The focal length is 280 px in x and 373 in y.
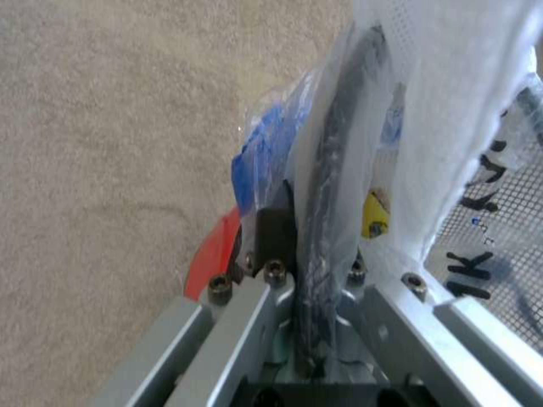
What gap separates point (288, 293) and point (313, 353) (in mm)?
16

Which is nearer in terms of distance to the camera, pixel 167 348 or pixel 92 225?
pixel 167 348

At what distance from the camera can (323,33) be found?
0.66 meters

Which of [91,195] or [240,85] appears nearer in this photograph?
[91,195]

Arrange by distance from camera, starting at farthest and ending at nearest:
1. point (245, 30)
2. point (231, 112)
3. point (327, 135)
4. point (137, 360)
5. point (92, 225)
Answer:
point (245, 30), point (231, 112), point (92, 225), point (327, 135), point (137, 360)

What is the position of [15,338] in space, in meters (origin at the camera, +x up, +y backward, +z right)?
(-0.105, -0.280, -0.262)

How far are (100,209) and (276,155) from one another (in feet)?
1.00

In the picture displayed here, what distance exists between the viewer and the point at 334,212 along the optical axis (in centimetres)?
9.0

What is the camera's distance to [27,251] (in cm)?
29.7

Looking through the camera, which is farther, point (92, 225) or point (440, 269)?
point (92, 225)

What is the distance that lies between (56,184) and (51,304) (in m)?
0.10

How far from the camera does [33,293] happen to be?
0.29 m

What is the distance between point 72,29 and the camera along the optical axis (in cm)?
36.8

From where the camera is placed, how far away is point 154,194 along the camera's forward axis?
381 millimetres

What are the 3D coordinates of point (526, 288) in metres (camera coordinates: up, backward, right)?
(-0.048, -0.203, 0.188)

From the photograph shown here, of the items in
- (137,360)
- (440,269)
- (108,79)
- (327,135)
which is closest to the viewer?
(137,360)

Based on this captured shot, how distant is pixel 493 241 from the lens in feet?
0.69

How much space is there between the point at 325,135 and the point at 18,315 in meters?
0.36

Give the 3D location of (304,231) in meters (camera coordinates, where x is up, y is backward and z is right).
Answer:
(-0.007, -0.092, 0.011)

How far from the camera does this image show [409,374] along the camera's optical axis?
7.3 cm

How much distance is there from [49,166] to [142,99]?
133mm

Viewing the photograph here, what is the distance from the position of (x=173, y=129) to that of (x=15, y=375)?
27.8cm

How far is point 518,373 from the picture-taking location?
0.06 metres
